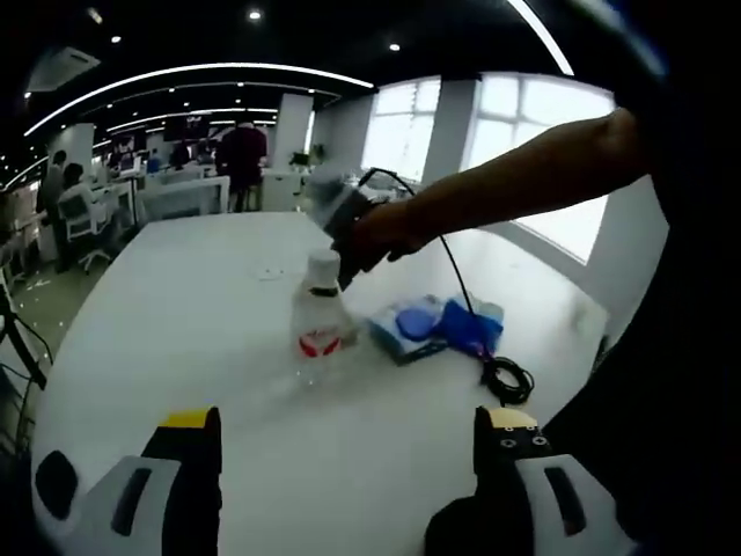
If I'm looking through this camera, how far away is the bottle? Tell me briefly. It's about 9.9 inches away.
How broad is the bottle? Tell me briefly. Roughly 2.4 inches.
